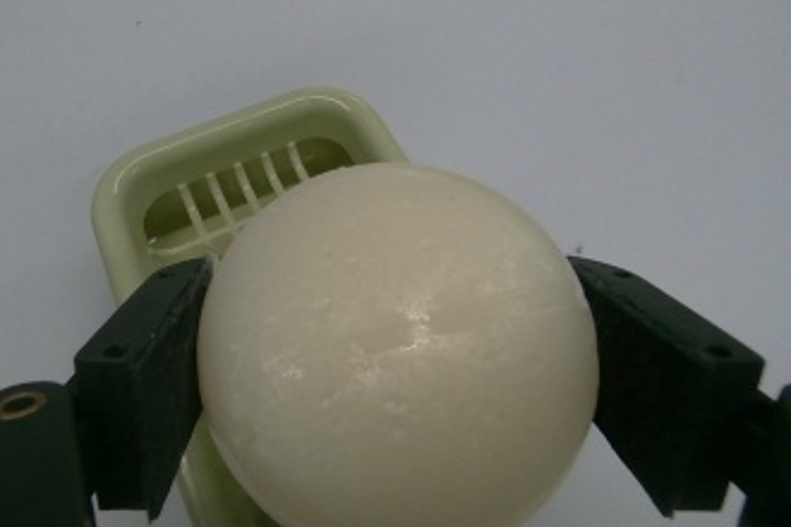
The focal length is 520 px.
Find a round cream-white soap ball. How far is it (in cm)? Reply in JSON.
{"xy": [399, 362], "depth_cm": 7.1}
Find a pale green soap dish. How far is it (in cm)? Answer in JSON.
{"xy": [183, 190], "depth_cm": 15.2}
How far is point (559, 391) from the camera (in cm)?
7.4
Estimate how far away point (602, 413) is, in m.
0.087
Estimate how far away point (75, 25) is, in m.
0.205
